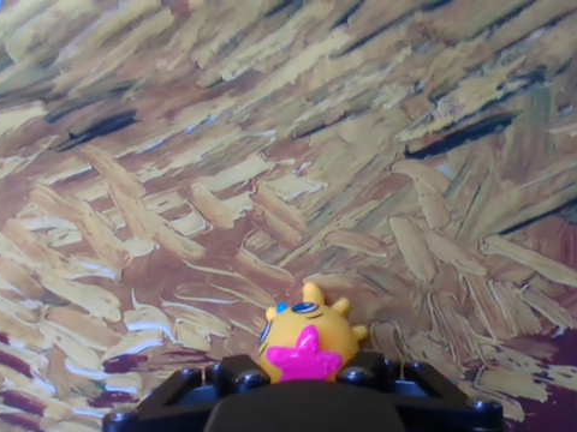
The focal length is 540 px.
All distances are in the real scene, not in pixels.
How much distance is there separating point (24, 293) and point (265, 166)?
0.488 ft

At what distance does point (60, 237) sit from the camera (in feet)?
1.00

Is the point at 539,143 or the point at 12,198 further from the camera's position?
the point at 12,198

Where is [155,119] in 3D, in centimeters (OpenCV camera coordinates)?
(-7.4, -5.4, 30.6)

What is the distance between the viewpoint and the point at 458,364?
0.28 m

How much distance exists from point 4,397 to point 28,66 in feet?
0.60

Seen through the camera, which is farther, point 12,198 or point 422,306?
point 12,198

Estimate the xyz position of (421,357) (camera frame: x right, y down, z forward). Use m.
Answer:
(0.070, 0.074, 0.284)

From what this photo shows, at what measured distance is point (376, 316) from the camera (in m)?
0.29

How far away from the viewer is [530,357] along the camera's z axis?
0.28 m

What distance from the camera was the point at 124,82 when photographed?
0.31m

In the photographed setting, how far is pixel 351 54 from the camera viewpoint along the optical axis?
300 mm

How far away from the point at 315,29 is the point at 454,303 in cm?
16.8

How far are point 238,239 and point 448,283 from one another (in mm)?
115

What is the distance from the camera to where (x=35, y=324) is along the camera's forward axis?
0.30 m

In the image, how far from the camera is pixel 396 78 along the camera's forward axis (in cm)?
29.6

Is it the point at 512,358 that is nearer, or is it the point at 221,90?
the point at 512,358

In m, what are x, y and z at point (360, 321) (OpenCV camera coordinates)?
(0.038, 0.056, 0.288)

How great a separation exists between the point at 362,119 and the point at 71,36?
17.1cm

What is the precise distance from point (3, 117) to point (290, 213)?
0.17m

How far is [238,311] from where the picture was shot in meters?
0.29
